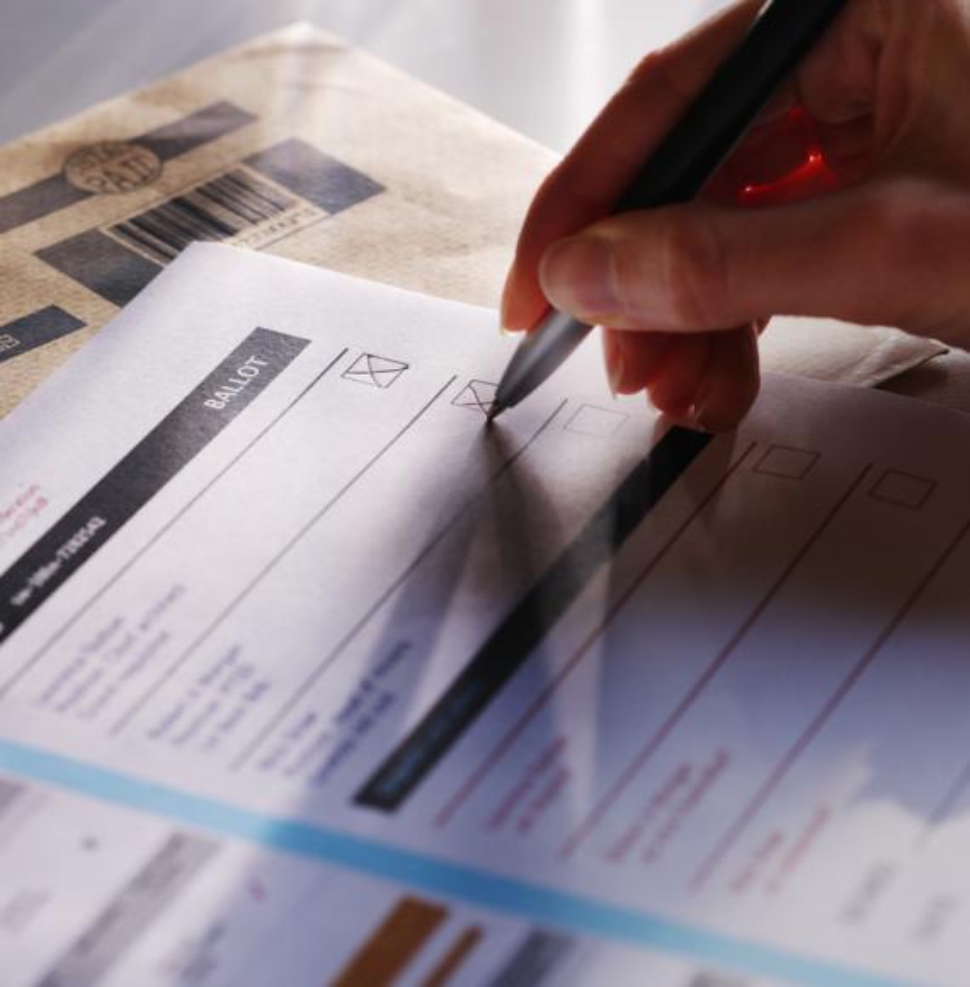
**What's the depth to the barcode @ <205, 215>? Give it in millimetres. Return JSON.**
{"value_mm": 491}

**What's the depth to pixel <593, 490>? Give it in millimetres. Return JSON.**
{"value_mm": 409}

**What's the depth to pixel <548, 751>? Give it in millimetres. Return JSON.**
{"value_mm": 365}

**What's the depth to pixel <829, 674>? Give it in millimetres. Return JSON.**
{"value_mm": 375}

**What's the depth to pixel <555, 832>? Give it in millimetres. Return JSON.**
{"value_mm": 355}

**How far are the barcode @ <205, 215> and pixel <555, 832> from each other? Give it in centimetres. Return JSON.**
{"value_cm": 19.0}

